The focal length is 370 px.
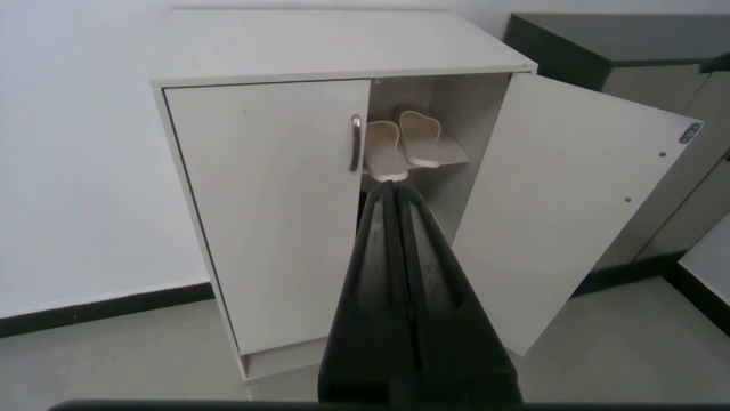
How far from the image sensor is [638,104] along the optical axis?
0.553m

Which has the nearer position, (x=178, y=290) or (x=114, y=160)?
(x=114, y=160)

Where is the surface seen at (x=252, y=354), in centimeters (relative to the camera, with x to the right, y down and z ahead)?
(-30.8, 40.7, 105.3)

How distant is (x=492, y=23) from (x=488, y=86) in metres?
0.268

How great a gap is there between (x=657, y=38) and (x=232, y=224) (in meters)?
0.958

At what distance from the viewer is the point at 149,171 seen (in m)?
0.855

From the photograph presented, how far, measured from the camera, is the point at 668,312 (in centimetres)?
134.0

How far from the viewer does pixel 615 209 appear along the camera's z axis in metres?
0.648

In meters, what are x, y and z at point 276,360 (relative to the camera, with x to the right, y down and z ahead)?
(-0.239, 0.423, 1.052)

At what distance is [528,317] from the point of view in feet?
2.924

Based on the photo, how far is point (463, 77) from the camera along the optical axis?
781 millimetres

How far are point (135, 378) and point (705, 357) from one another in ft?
5.873

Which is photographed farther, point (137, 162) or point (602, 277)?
point (602, 277)

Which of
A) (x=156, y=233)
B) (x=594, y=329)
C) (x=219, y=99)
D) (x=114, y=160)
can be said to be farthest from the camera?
(x=594, y=329)

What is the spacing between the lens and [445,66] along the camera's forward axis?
1.775ft

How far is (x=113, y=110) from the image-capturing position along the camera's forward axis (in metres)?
0.747

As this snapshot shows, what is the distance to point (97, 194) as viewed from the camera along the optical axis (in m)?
0.853

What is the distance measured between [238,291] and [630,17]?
1.126m

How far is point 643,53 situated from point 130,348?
1428 millimetres

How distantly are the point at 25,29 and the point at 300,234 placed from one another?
0.578m

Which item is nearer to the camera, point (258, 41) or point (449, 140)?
point (258, 41)

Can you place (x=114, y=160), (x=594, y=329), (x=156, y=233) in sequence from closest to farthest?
(x=114, y=160) → (x=156, y=233) → (x=594, y=329)

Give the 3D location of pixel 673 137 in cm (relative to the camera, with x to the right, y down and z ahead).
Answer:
(46.9, -11.0, 55.0)
